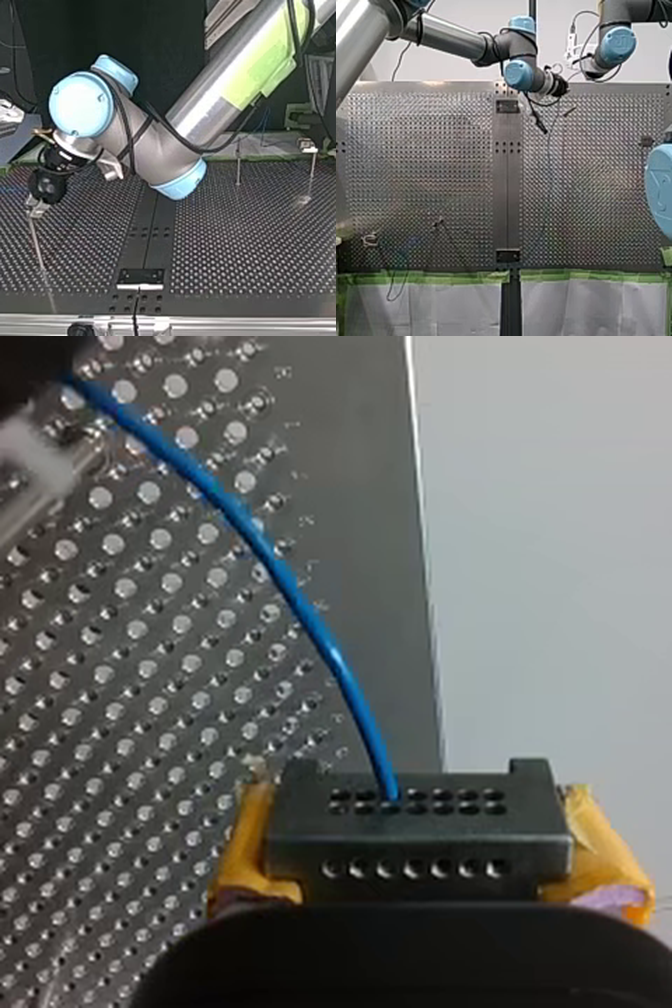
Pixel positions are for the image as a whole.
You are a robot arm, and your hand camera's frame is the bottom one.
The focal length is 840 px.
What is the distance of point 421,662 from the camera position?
0.401 m

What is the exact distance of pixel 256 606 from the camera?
0.385 m

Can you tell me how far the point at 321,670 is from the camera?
401mm

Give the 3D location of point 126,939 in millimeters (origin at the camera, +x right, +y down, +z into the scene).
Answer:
(-115, 148, 474)

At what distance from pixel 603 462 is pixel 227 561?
657 mm

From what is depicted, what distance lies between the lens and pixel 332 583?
38.2 cm

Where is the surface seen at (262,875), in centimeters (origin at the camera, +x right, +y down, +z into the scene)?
(-1.1, 3.0, 12.4)

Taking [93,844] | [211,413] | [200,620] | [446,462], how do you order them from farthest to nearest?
[446,462] > [93,844] > [200,620] > [211,413]

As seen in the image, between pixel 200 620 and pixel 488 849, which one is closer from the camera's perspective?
pixel 488 849

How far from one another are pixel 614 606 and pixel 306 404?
0.741 m

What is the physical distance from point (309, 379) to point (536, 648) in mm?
733

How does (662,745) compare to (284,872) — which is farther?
(662,745)

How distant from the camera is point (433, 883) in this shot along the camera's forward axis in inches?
4.82

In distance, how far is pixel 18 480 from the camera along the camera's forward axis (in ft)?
1.177

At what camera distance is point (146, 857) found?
0.449m

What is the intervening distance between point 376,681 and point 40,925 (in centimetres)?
23.1

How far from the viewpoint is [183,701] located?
0.407m

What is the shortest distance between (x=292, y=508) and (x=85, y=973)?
0.296 m

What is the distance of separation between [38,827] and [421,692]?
0.205 meters

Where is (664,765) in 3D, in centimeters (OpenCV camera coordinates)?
(48.1, 13.7, 119.8)

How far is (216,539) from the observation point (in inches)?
14.62

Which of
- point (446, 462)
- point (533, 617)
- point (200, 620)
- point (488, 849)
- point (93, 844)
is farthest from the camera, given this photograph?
point (533, 617)

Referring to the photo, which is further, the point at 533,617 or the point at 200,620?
the point at 533,617
